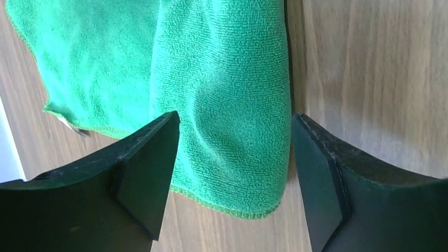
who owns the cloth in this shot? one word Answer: Unknown
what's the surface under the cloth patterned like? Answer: wood grain
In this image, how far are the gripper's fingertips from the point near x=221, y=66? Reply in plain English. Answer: approx 27 millimetres
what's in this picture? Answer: A green terry-like cloth lies partly folded on a wood-grain surface, with two dark gripper fingers reaching in from the bottom edge.
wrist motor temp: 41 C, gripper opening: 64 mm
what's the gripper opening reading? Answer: The gripper opening reads 64 mm.
